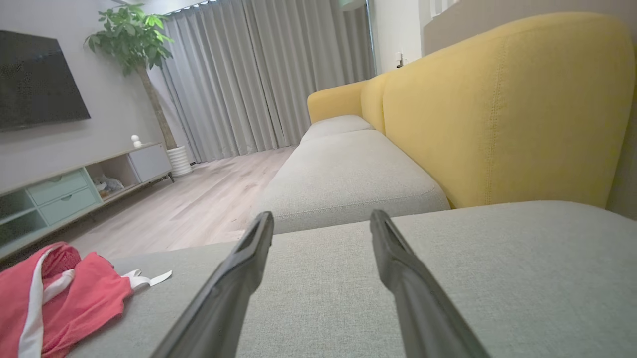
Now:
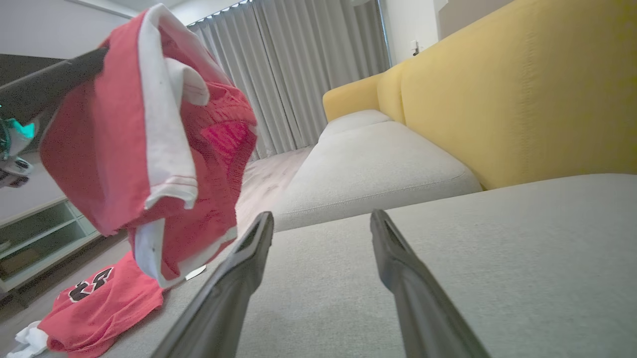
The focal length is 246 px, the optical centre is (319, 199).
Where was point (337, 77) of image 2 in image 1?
[323, 78]
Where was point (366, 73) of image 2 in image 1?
[352, 77]
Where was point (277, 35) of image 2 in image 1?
[265, 31]
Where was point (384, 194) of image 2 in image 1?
[358, 205]
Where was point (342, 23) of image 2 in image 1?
[331, 26]
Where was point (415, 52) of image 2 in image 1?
[399, 65]
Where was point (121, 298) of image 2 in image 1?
[79, 303]
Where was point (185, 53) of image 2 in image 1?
moved
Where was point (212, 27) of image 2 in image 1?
[198, 16]
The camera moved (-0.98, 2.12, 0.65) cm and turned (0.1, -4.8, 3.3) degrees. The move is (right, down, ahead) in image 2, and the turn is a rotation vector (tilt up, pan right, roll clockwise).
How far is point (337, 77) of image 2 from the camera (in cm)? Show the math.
In image 1: (323, 78)
Lens distortion: small
Without the rotation = (323, 78) rotated by (-0.1, 4.8, -3.3) degrees = (337, 77)
Parallax in x = 337 - 337 = 0 px, too small to triangulate
Depth by eye: about 336.1 cm
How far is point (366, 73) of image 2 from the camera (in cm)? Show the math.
In image 1: (352, 77)
Lens distortion: small
Without the rotation = (352, 77) rotated by (-0.1, 4.8, -3.3) degrees = (366, 74)
Parallax in y = 74 - 73 = 1 px, too small to triangulate
Depth by eye: about 330.3 cm
